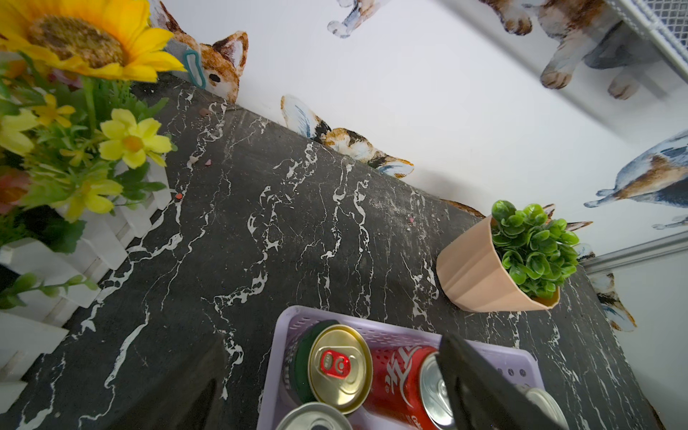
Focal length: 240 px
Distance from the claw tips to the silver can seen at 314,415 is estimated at 9 centimetres.
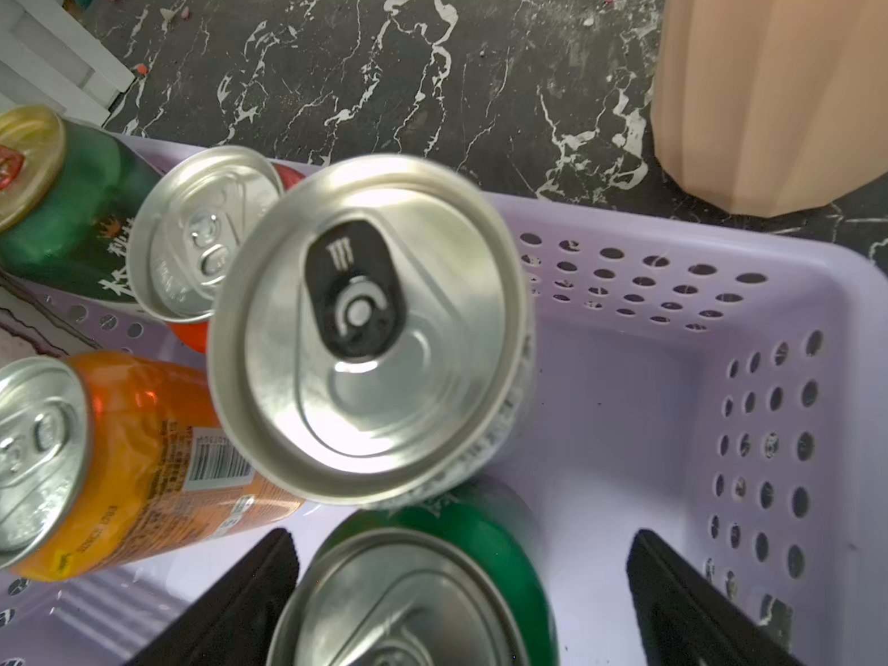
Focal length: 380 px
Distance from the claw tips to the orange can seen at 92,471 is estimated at 11 centimetres.
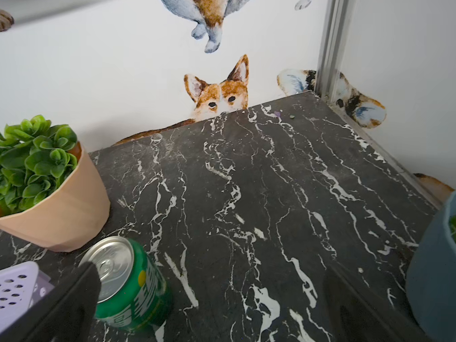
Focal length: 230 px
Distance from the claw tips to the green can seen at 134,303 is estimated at 15 centimetres.
